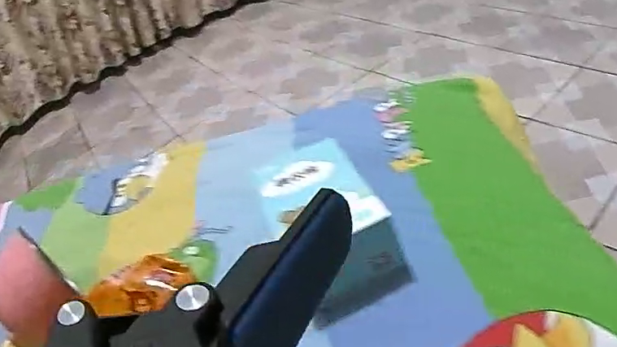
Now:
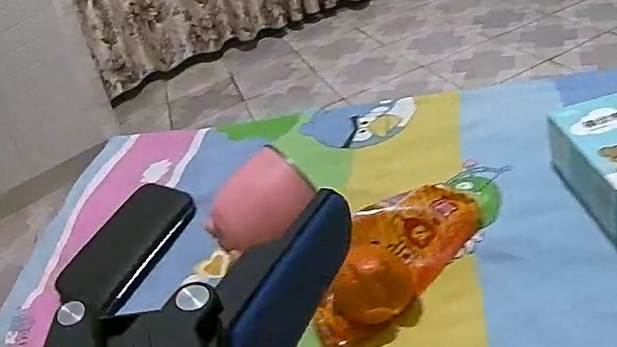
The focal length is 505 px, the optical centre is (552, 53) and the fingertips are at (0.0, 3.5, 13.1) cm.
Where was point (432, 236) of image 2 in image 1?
[152, 309]
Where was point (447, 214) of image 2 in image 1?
[165, 285]
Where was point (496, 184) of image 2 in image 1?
[217, 247]
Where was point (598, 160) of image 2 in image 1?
[276, 227]
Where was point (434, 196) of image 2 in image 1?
[154, 266]
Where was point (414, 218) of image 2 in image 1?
[136, 291]
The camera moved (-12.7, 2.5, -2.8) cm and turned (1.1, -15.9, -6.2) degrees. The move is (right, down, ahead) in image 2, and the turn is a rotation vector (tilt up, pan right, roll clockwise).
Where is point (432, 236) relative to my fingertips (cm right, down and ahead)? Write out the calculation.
Match in image 1: (152, 309)
Lens distortion: too large to triangulate
Estimated depth ≈ 29.9 cm
Right of the camera ≈ -7.6 cm
Down from the camera ≈ 11.7 cm
Offset = (right, down, depth) − fingertips = (-7.6, 11.7, 29.9) − (0.0, 3.5, 13.1) = (-7.6, 8.2, 16.8) cm
Between the fingers? no
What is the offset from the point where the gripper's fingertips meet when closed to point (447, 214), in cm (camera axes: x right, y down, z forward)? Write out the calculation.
Match in image 1: (165, 285)
Lens distortion: too large to triangulate
Estimated depth ≈ 31.2 cm
Right of the camera ≈ -6.8 cm
Down from the camera ≈ 10.6 cm
Offset = (right, down, depth) − fingertips = (-6.8, 10.6, 31.2) − (0.0, 3.5, 13.1) = (-6.8, 7.1, 18.1) cm
Between the fingers? no
